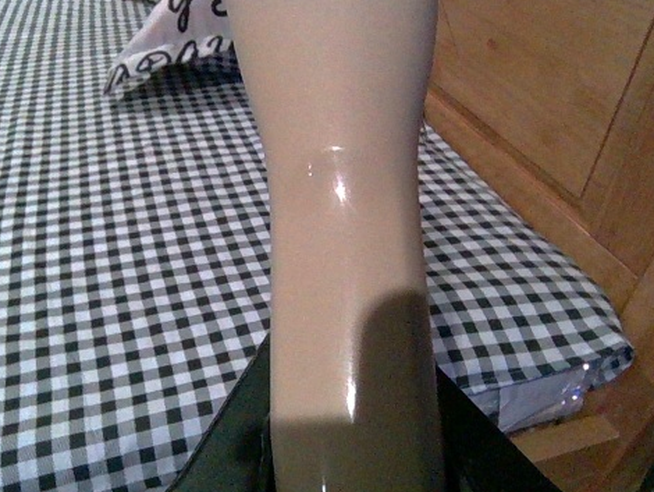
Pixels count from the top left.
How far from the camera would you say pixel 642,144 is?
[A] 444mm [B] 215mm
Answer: [A] 444mm
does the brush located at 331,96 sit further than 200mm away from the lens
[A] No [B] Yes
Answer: [A] No
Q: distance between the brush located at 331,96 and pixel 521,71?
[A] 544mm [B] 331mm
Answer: [A] 544mm
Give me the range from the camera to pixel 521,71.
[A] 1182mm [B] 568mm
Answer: [B] 568mm
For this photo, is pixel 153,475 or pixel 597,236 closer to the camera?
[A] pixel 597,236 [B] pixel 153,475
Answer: [B] pixel 153,475
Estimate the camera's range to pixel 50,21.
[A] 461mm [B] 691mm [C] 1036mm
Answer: [C] 1036mm
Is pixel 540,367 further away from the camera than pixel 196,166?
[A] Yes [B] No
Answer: [B] No
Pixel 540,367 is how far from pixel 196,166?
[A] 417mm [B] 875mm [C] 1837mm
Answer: [A] 417mm
